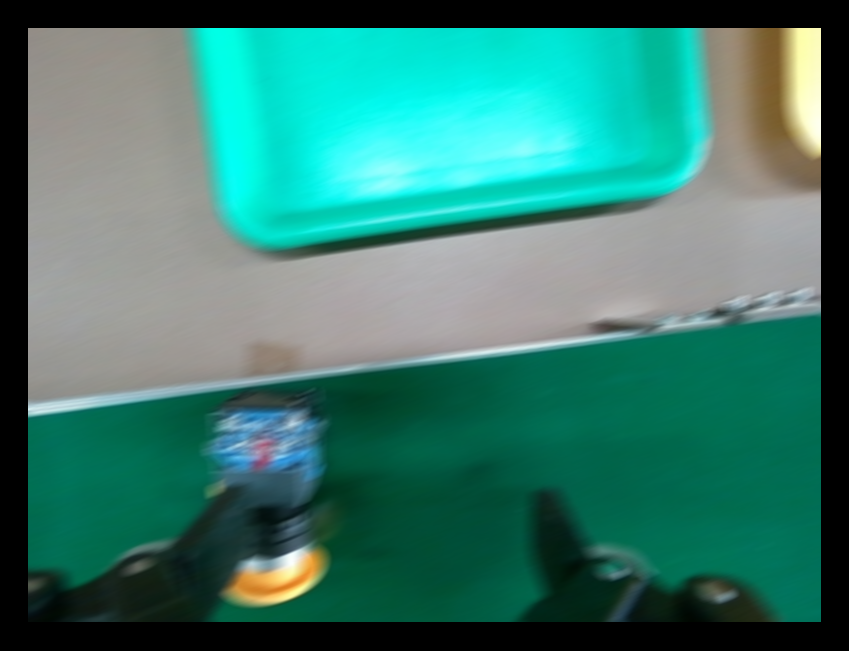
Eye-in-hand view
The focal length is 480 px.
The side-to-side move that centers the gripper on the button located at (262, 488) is 1.9 inches to the left.
